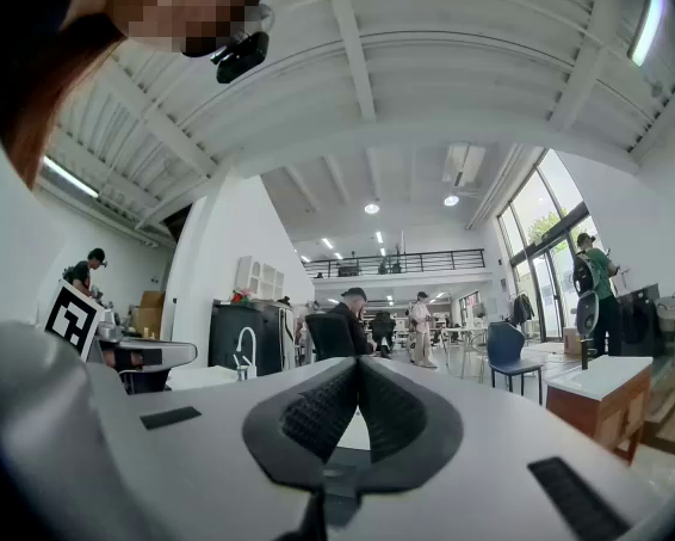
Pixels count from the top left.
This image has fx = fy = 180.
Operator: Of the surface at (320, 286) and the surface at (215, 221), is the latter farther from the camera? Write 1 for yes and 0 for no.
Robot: 0
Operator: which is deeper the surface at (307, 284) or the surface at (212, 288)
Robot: surface at (307, 284)
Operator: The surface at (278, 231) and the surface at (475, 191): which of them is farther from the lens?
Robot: surface at (475, 191)
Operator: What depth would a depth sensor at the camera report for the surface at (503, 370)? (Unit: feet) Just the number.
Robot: 3.6
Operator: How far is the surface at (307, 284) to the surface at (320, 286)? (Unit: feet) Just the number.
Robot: 5.0
